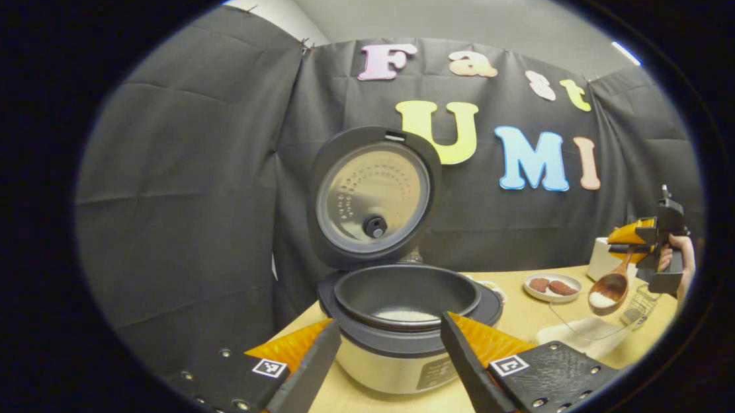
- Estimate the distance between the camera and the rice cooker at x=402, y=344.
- Roughly 16.9 cm.
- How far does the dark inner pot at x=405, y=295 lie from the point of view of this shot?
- Roughly 39.6 cm.
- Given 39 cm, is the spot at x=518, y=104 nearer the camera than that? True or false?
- False.
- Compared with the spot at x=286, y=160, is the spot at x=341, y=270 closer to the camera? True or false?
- True.
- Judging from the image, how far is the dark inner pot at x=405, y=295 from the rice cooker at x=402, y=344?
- Roughly 23.6 cm.
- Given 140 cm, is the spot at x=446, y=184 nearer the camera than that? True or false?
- True.
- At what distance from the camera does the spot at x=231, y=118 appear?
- Roughly 62.0 cm.
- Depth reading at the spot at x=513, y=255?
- Roughly 71.7 cm.
